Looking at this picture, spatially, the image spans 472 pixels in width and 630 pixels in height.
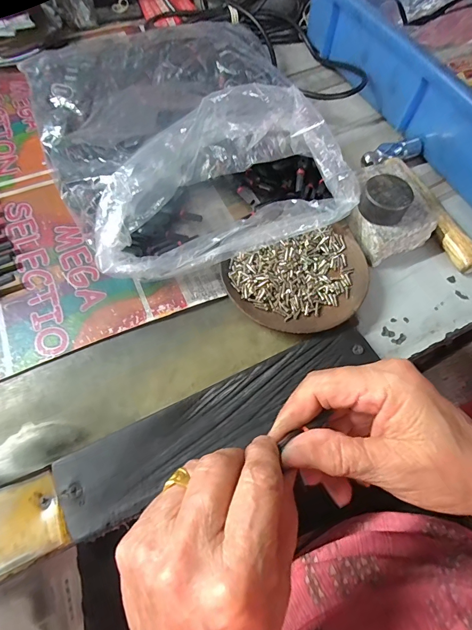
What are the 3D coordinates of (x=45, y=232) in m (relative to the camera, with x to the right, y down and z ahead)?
(-0.166, -0.072, 0.316)

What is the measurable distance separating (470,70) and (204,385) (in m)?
0.522

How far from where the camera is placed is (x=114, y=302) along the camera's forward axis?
286 mm

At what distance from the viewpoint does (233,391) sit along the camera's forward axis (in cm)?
24.8

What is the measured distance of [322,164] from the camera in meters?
0.294

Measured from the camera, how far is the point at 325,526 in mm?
343

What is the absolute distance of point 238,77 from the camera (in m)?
0.355

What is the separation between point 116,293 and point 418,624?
292 mm

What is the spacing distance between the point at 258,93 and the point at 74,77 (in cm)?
21.3

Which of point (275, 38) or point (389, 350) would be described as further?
point (275, 38)

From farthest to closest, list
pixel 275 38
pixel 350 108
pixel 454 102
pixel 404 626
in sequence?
pixel 275 38, pixel 350 108, pixel 454 102, pixel 404 626

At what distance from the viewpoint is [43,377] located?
0.844 feet

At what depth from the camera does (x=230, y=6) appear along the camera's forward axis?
17.12 inches

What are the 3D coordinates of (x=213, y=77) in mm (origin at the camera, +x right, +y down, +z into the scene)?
(-22, -235, 359)

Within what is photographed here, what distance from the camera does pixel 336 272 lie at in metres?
0.297

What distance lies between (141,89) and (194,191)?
0.124 m

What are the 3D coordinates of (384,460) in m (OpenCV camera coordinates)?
(0.071, 0.070, 0.174)

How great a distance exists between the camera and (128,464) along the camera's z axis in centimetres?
22.4

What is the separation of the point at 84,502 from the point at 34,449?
49mm

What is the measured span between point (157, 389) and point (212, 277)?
0.327 ft

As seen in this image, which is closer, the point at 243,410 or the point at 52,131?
the point at 243,410

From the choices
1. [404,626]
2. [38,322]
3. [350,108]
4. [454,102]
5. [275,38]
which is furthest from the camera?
[275,38]
